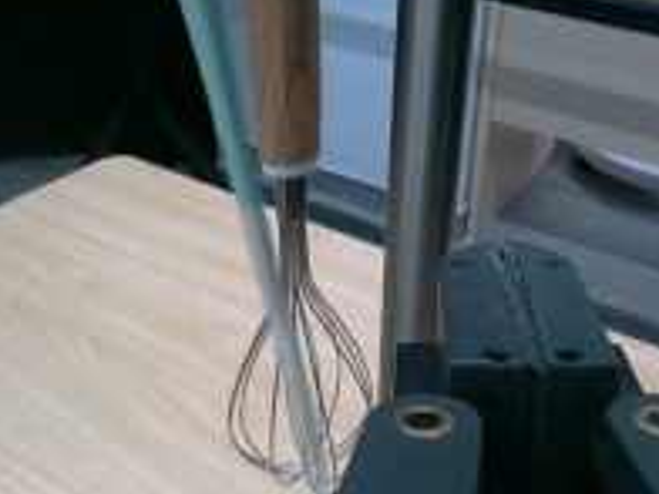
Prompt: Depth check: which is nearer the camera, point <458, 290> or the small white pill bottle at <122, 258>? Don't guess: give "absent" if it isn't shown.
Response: absent

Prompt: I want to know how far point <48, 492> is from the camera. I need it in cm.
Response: Around 46.8 cm

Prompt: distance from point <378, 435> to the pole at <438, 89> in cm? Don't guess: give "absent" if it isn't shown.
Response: Around 12.0 cm

